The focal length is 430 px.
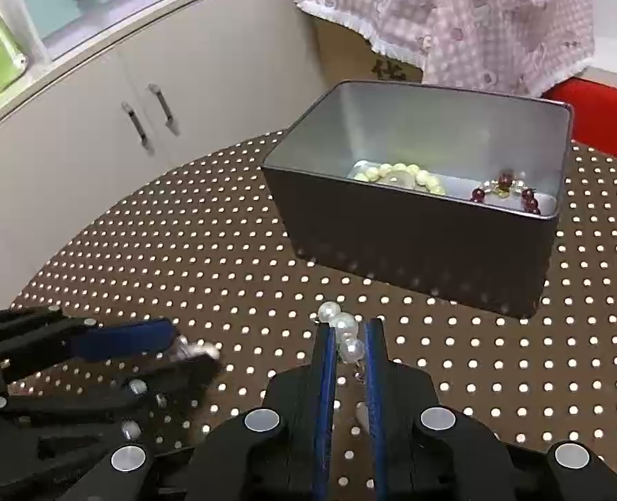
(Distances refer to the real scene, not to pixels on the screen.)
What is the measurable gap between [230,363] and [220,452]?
154mm

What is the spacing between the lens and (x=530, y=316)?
0.188 m

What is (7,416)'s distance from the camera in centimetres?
12.6

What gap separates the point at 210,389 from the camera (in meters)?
0.209

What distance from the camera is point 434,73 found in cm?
71.7

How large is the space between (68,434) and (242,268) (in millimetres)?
154

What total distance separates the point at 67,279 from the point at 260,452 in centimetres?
29.6

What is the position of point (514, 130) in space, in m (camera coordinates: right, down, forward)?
(0.117, -0.068, 0.217)

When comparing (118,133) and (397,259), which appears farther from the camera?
(118,133)

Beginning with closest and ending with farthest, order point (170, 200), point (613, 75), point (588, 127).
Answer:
point (170, 200)
point (613, 75)
point (588, 127)

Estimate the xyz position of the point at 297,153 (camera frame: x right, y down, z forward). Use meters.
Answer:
(-0.007, -0.054, 0.236)

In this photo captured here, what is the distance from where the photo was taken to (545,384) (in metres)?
0.164

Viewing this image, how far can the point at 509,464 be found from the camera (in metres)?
0.059

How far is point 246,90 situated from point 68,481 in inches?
38.18

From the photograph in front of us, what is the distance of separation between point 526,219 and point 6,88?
1034mm

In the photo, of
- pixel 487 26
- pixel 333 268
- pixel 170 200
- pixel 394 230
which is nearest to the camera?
pixel 394 230

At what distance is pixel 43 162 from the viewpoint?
687mm

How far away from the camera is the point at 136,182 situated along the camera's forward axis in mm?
851

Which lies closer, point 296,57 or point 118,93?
point 118,93

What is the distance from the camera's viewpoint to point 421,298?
8.42 inches

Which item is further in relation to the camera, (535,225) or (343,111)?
(343,111)

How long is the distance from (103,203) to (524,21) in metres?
1.013

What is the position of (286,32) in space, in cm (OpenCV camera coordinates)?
(-6.3, -53.7, 96.4)
